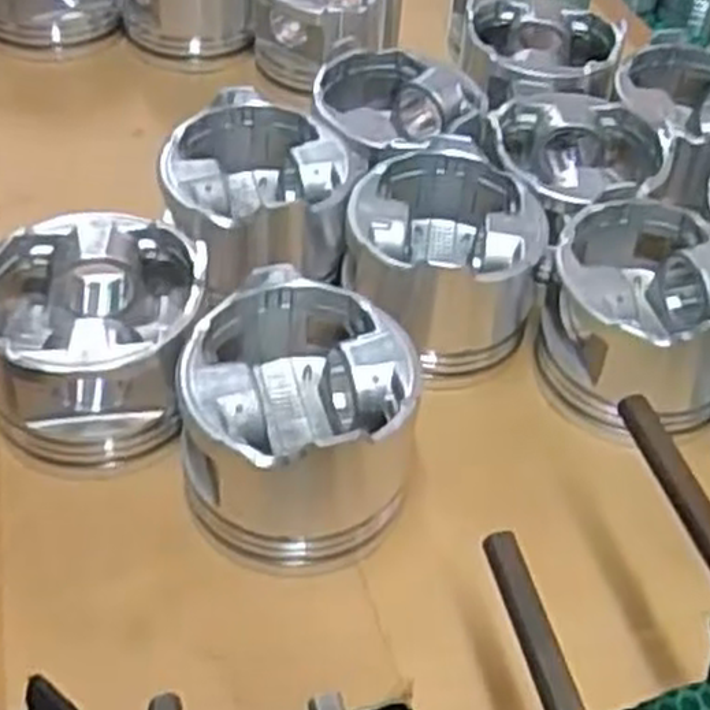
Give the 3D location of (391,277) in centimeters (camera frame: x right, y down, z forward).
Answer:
(1.8, -3.8, 48.9)

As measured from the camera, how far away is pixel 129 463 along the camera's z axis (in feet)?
1.58

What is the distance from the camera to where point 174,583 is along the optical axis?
447 millimetres

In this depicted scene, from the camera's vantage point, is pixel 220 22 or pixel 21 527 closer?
pixel 21 527

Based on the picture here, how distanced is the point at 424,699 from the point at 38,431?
20.2 cm

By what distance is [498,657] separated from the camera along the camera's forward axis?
0.43 meters

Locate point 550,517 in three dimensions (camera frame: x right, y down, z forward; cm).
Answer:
(9.1, 7.5, 47.7)

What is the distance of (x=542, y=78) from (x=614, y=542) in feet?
0.97

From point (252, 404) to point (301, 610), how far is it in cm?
9.0

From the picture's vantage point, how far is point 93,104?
0.70 m

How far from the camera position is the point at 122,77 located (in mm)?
725

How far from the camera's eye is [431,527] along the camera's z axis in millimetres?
469

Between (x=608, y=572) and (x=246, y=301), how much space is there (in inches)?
7.97

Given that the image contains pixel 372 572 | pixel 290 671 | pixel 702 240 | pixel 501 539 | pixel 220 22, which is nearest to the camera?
pixel 501 539

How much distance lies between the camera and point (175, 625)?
43.4cm

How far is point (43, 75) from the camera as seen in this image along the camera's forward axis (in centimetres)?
72.9

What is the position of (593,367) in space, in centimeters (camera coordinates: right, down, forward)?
(11.6, 0.6, 49.0)

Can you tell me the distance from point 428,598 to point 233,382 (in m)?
0.13

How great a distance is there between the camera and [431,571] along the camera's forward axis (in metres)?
0.46

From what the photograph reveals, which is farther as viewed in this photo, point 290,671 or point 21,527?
point 21,527

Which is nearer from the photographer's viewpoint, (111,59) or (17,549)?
(17,549)

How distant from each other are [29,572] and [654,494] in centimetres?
28.3

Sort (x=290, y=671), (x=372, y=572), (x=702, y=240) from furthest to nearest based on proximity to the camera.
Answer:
(x=702, y=240) > (x=372, y=572) > (x=290, y=671)
